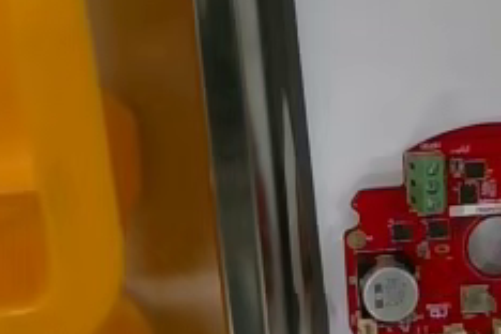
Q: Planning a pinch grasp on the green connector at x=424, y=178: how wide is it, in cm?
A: 1.2 cm.
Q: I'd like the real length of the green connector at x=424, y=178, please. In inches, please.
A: 0.7 in.
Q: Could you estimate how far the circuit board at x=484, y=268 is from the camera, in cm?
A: 25.4 cm.
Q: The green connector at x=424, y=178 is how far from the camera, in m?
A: 0.249 m.
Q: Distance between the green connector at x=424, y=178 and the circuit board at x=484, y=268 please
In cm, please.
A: 3.4 cm.
